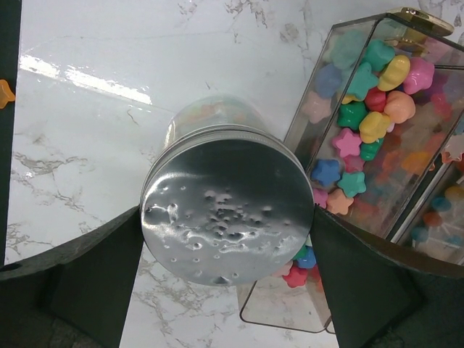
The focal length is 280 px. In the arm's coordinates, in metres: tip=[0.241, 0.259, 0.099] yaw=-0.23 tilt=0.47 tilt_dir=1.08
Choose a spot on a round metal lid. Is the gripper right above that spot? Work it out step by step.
Round metal lid: at (228, 204)
Where the gripper would land: (227, 214)
Error right in the image ≈ -0.001 m
Error up in the image ≈ 0.014 m
Image right, in the arm's axes = (cos(yaw), sin(yaw)) = (cos(-0.23), sin(-0.23)) = (0.974, -0.228)
Image up, in the arm's axes = (-sin(yaw), cos(yaw)) = (0.228, 0.974)
Move = error right × image right + error up × image up = -0.001 × (0.974, -0.228) + 0.014 × (0.228, 0.974) = (0.002, 0.014) m
Goal = tip + move = (0.241, 0.259) + (0.002, 0.014) = (0.243, 0.273) m
Length of the move = √(0.002² + 0.014²) = 0.014 m
Lined up (within 0.02 m)? 0.014 < 0.02, so yes
